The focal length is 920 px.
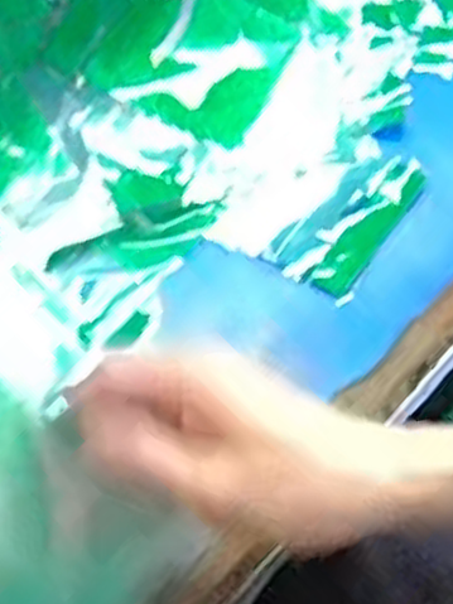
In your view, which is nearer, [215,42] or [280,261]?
[280,261]

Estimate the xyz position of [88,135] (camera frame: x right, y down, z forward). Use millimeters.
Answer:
(-80, -97, 550)

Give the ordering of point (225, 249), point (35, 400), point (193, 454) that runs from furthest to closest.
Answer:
point (225, 249)
point (35, 400)
point (193, 454)

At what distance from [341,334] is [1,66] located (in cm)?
25.0

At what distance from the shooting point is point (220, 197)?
0.55 m

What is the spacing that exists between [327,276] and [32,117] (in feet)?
0.64

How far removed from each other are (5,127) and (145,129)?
8.0cm

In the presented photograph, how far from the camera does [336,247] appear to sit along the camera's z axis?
527 millimetres

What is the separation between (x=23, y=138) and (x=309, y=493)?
304 mm

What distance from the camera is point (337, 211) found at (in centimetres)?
54.9

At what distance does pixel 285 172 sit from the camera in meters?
0.56

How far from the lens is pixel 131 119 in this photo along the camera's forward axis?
558 mm

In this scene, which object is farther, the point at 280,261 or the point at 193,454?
the point at 280,261

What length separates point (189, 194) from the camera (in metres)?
0.55

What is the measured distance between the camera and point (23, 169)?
1.760ft

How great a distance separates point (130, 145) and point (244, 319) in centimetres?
12.9

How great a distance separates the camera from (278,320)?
509 mm

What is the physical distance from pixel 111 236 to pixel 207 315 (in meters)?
0.08

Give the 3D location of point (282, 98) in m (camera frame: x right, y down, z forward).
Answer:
(0.035, -0.125, 0.574)

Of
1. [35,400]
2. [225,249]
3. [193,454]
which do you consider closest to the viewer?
[193,454]

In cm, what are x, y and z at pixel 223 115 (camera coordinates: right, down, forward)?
(-0.1, -11.3, 56.5)

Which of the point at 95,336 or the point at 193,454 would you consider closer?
the point at 193,454

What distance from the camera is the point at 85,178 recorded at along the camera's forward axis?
1.783ft
